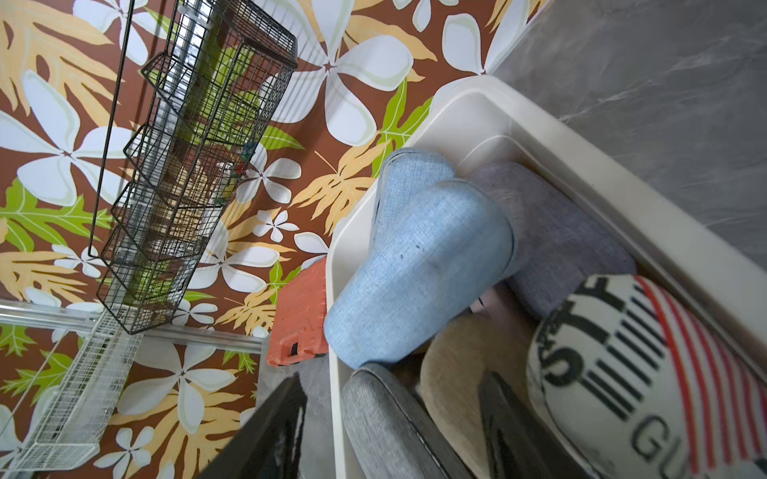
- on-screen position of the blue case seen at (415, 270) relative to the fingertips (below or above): Above
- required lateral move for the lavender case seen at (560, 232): Right
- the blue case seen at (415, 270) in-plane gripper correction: Right by 1.7cm, up by 1.0cm
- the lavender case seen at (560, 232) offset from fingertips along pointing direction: 9.2cm
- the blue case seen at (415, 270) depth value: 14.4cm
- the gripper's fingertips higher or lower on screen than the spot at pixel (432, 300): Lower
